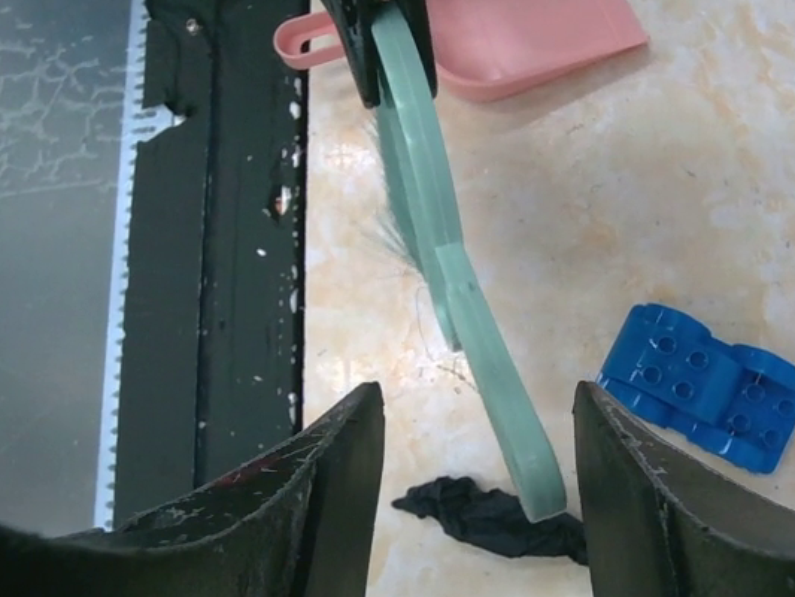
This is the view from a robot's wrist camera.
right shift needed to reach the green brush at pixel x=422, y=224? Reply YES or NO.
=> NO
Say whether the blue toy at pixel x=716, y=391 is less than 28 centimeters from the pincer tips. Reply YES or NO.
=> YES
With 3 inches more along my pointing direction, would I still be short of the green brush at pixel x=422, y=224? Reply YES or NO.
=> NO
